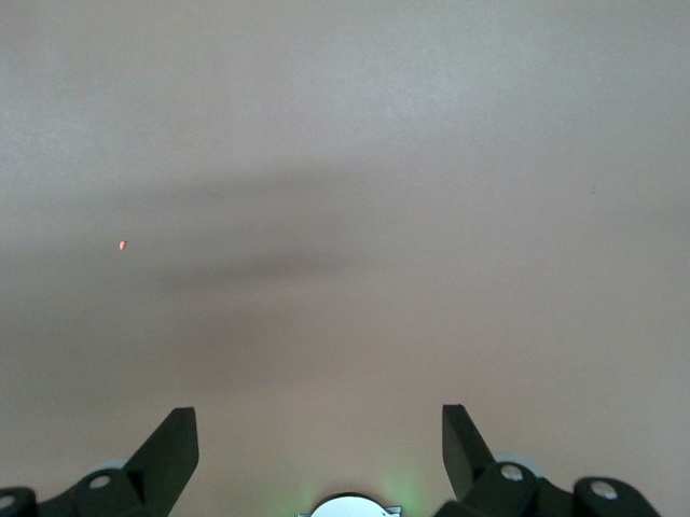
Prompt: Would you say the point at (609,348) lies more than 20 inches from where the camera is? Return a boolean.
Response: True

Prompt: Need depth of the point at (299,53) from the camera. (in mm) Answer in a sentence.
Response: The z-distance from the camera to the point at (299,53) is 510 millimeters.

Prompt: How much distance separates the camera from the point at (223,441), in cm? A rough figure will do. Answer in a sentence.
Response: In this image, the depth of the point at (223,441) is roughly 68 centimeters.

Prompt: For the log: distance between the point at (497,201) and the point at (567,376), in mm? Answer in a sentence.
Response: A straight line from the point at (497,201) to the point at (567,376) would be 308 millimeters long.

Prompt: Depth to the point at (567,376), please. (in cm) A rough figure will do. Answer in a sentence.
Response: Measured from the camera, the point at (567,376) is 65 centimeters away.

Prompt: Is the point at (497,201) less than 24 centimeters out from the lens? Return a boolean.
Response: False

